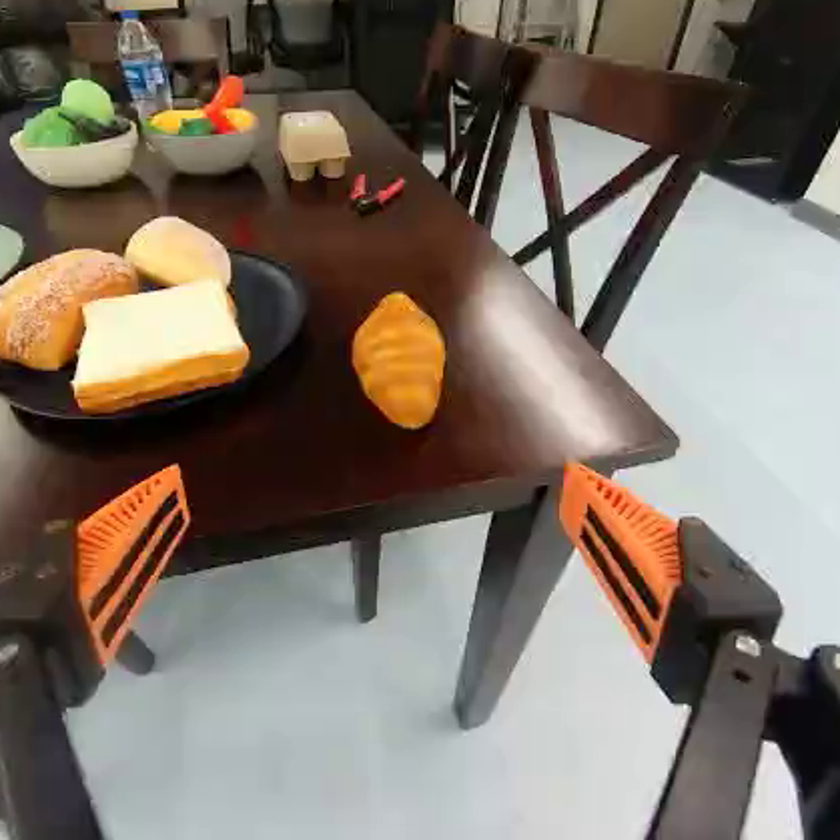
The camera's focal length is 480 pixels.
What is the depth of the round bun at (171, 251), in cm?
45.2
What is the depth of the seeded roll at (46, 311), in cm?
38.9
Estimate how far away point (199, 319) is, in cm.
35.7
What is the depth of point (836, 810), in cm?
8.1
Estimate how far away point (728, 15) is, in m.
4.495
